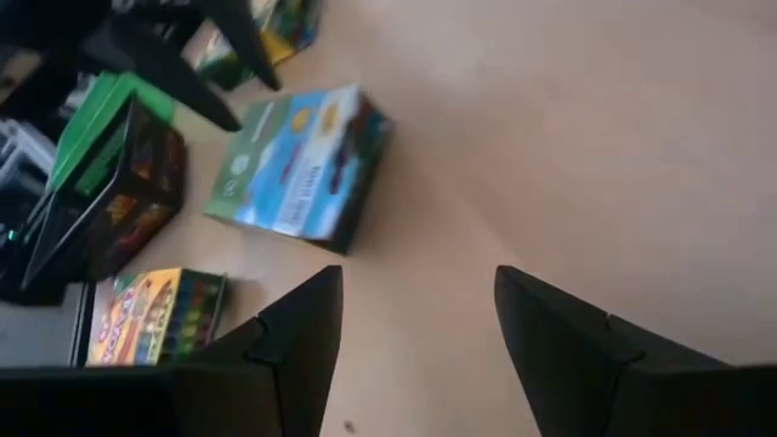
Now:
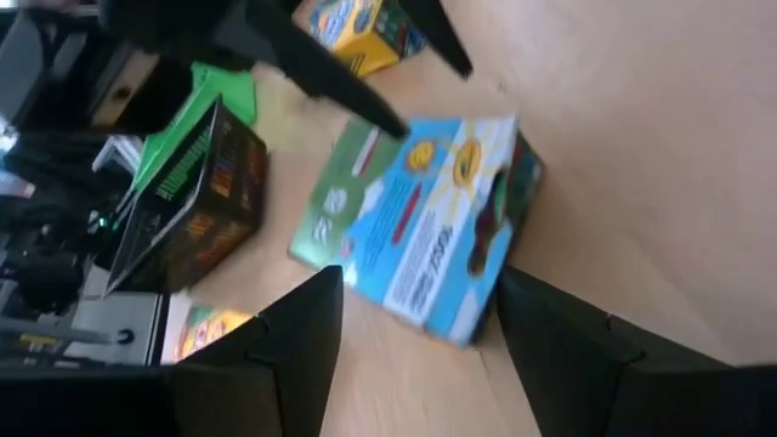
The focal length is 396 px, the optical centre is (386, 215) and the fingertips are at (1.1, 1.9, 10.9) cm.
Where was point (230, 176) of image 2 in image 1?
[149, 163]
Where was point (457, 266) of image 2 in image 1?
[322, 189]
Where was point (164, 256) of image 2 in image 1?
[87, 239]
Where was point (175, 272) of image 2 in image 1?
[99, 258]
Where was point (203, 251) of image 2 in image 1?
[126, 236]
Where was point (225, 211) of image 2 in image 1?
[145, 194]
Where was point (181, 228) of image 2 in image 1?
[102, 209]
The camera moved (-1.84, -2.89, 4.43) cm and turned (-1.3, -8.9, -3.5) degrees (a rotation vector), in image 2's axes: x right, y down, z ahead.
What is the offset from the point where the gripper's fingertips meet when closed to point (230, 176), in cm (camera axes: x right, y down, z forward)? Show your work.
Same point in image 1: (149, 163)
Lens distortion: small
Corrected for the turn = (149, 163) rotated by (1.3, 8.9, 3.5) degrees = (229, 146)
Disparity in y = 146 - 176 = -30 px
Pixels from centre = 146 - 215 = -69 px
Depth = (focal length * move down - pixels from centre * move ahead) / disparity = (396 * (-2.89) - (-69) * 4.43) / (-30) = (-1144.44 - (-305.67)) / (-30) = -838.77 / (-30) = 28.0 cm
Right of the camera: about -11.2 cm
Down from the camera: about -2.8 cm
Offset = (right, down, depth) - fingertips = (-11.2, -2.8, 28.0) - (1.1, 1.9, 10.9) = (-12.3, -4.7, 17.1) cm
Is that point where the fingertips would close? no
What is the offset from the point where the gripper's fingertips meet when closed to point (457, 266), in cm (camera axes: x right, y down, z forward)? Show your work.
Same point in image 1: (322, 189)
Lens distortion: small
Corrected for the turn = (322, 189) rotated by (1.3, 8.9, 3.5) degrees = (386, 178)
Disparity in y = 178 - 266 = -88 px
Pixels from centre = 178 - 215 = -37 px
Depth = (focal length * move down - pixels from centre * move ahead) / disparity = (396 * (-2.89) - (-37) * 4.43) / (-88) = (-1144.44 - (-163.91)) / (-88) = -980.53 / (-88) = 11.1 cm
Right of the camera = (x - centre x) * depth / focal length = (457 - 386) * 11.1 / 396 = 2.0 cm
Down from the camera = (y - centre y) * depth / focal length = (266 - 215) * 11.1 / 396 = 1.4 cm
Offset = (right, down, depth) - fingertips = (2.0, 1.4, 11.1) - (1.1, 1.9, 10.9) = (0.9, -0.5, 0.2) cm
Is that point where the fingertips would close? yes
